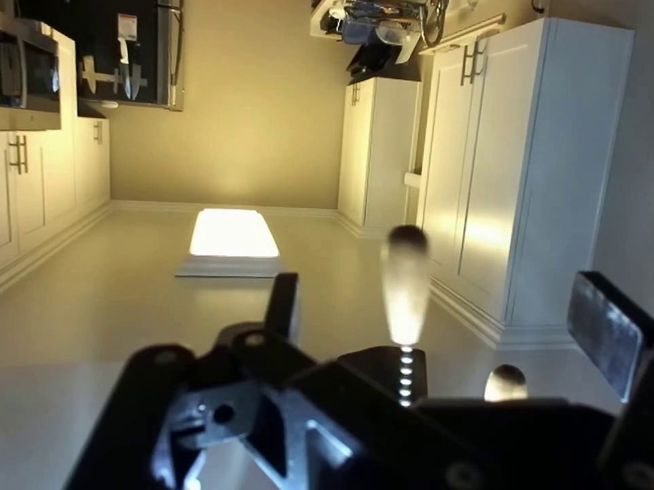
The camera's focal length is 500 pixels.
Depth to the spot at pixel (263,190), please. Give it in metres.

3.866 metres.

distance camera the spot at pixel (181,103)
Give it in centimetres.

355.0 centimetres.

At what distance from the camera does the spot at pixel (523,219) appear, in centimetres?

166.2 centimetres.

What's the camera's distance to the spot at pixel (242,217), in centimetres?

335.1 centimetres.

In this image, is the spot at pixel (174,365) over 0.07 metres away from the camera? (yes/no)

Yes.

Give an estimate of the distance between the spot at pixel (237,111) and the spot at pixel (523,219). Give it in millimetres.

2599 millimetres.

